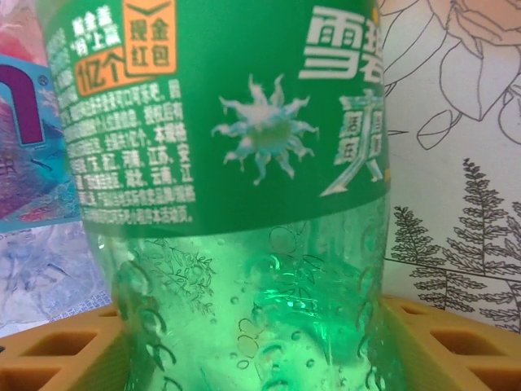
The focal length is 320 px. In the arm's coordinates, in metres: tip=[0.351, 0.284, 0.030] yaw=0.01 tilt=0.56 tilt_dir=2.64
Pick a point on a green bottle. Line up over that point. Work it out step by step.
Green bottle: at (252, 244)
Spot straight below the gripper: (263, 311)
Offset right in the picture ≈ 0.013 m, ignoring height (the point only appears left of the landing spot because of the viewpoint)
Offset up in the picture ≈ 0.032 m
Picture right, in the arm's axes = (cos(yaw), sin(yaw)) = (cos(0.01), sin(0.01)) = (1.000, 0.010)
Picture up, in the arm's axes = (-sin(yaw), cos(yaw)) = (-0.010, 1.000)
Move = offset right * picture right + offset up * picture up = 0.013 * (1.000, 0.010) + 0.032 * (-0.010, 1.000) = (0.013, 0.032) m
New position = tip + move = (0.351, 0.284) + (0.013, 0.032) = (0.364, 0.316) m
Length of the move = sqrt(0.013^2 + 0.032^2) = 0.035 m
Lined up before moving (within 0.02 m)? 0.035 >= 0.02, so no
